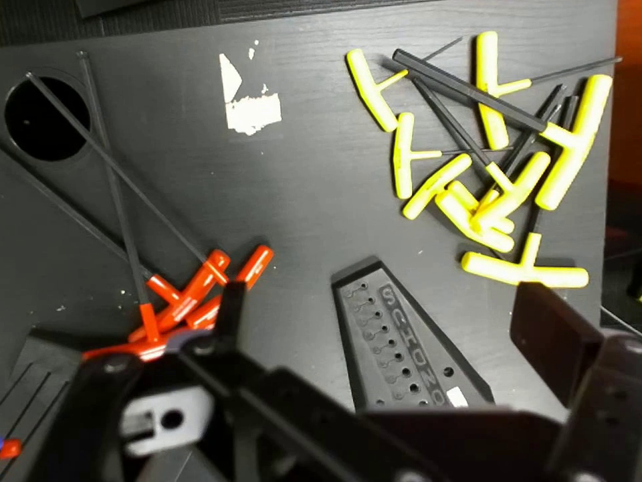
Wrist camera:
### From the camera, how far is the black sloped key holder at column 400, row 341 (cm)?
roughly 50.1 cm

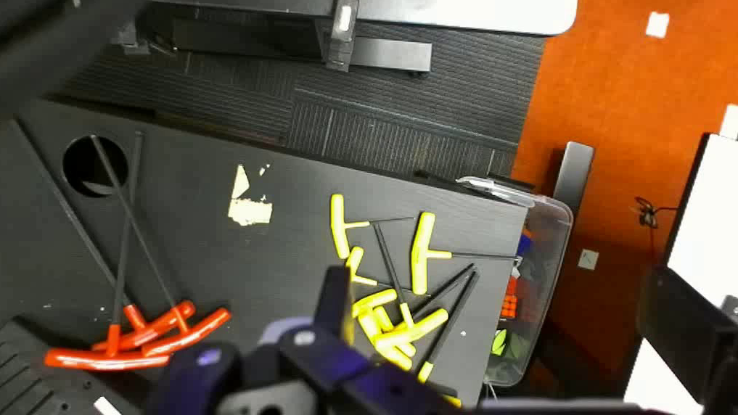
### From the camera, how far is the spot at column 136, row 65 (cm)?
roughly 138.1 cm

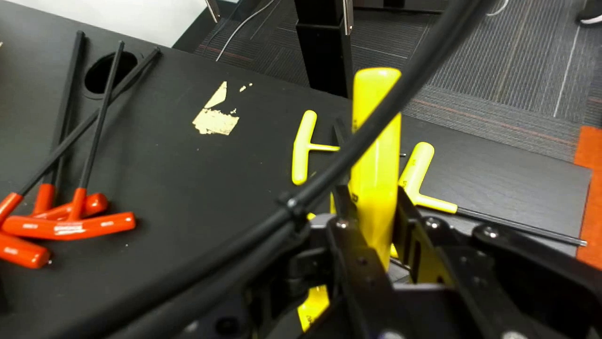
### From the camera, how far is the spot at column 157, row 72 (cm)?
roughly 43.5 cm

